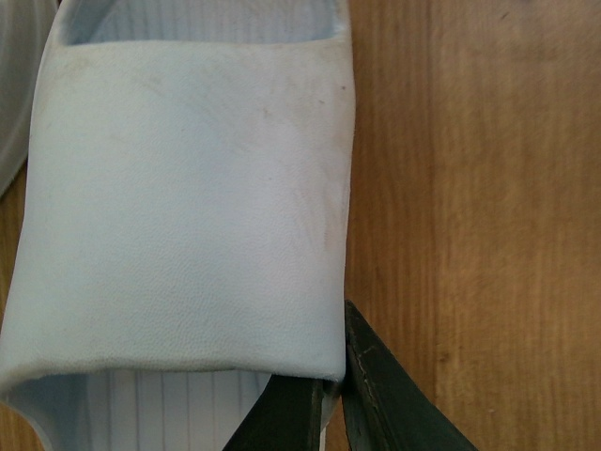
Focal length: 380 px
Between the surface at [440, 199] and the surface at [269, 264], the greater distance from the camera belongs to the surface at [440, 199].
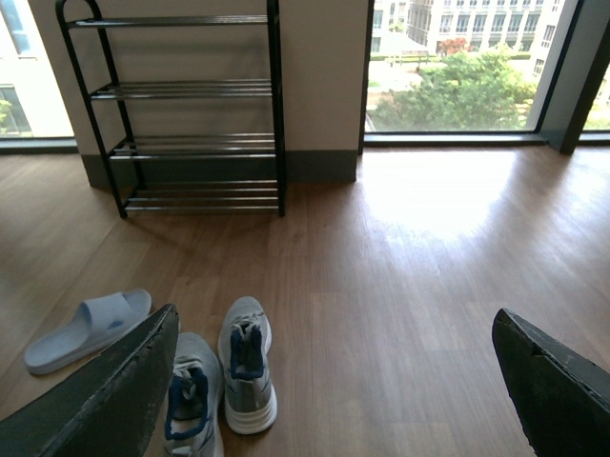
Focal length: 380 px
Between the surface at [471, 427] and the surface at [24, 248], the greater distance from the camera belongs to the surface at [24, 248].
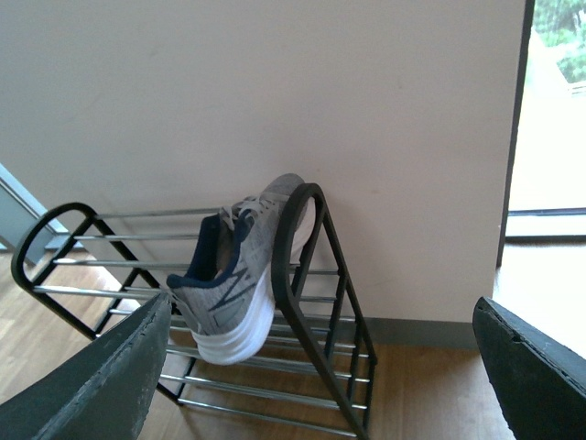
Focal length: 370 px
Between the surface at [272, 400] and the surface at [106, 198], the greater distance from the camera belongs to the surface at [272, 400].
